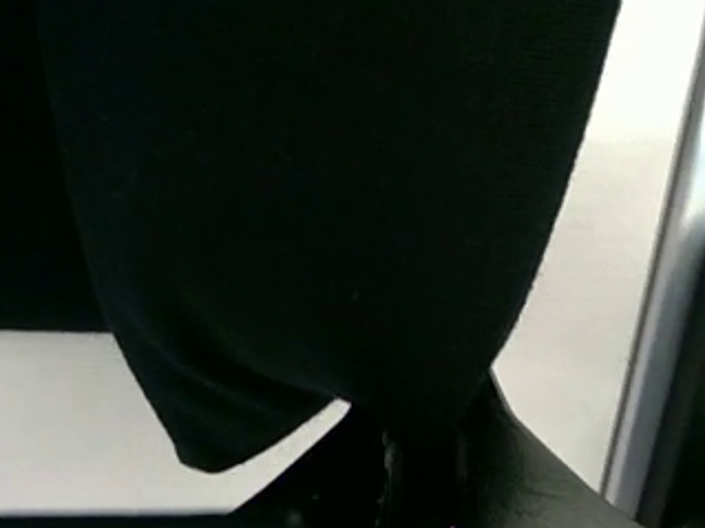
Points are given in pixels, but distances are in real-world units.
**Question:** I'm wondering how far the spot at pixel column 657, row 456 is from the spot at pixel column 697, row 376. Answer in a sentence.
**Answer:** The distance from the spot at pixel column 697, row 376 to the spot at pixel column 657, row 456 is 32 millimeters.

**Question:** Check: the spot at pixel column 657, row 456 nearer than 100 millimeters to camera? Answer yes or no.
**Answer:** No.

**Question:** Nearer to camera: the spot at pixel column 197, row 520, or the spot at pixel column 155, row 341? Answer in a sentence.
**Answer:** Depth-wise, of the spot at pixel column 197, row 520 and the spot at pixel column 155, row 341, the nearer is the spot at pixel column 197, row 520.

